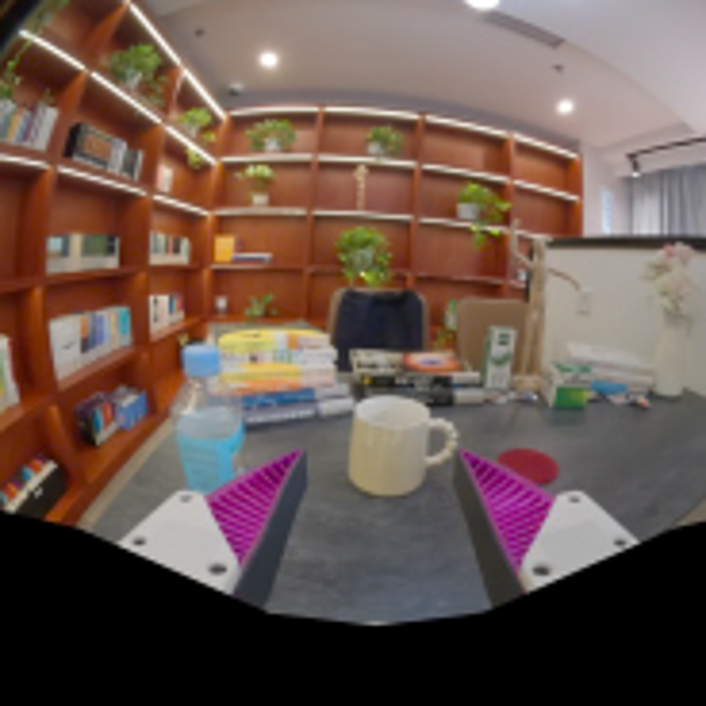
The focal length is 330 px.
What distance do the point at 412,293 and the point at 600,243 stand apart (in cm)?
76.9

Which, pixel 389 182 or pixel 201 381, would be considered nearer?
pixel 201 381

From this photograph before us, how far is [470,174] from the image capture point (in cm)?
228.3

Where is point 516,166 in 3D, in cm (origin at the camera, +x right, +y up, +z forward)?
(144.3, 164.1, 239.4)

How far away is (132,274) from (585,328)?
2258 mm

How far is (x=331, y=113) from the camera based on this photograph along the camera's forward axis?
2.135 meters

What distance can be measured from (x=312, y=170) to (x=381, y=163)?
531 mm

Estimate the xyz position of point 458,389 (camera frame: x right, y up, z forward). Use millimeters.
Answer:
(191, -69, 589)

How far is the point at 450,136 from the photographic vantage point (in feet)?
7.691

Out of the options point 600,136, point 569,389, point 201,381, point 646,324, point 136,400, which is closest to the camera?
point 201,381

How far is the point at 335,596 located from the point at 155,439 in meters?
1.952

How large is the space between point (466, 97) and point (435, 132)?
1.489 feet

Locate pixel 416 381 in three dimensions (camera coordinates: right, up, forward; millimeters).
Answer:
(114, -54, 603)

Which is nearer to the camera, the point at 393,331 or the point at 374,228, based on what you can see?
the point at 393,331

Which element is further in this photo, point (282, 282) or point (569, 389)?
point (282, 282)

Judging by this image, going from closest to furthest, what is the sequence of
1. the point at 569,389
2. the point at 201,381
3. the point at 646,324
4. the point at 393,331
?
the point at 201,381 < the point at 569,389 < the point at 646,324 < the point at 393,331

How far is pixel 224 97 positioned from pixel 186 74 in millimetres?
723

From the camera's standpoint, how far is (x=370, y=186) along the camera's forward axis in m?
2.432

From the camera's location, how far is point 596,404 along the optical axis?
54.8 cm

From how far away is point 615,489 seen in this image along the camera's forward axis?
0.288m

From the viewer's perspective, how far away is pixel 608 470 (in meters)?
0.331

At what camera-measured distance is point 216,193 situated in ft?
7.557

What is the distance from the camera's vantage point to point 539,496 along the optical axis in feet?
0.304
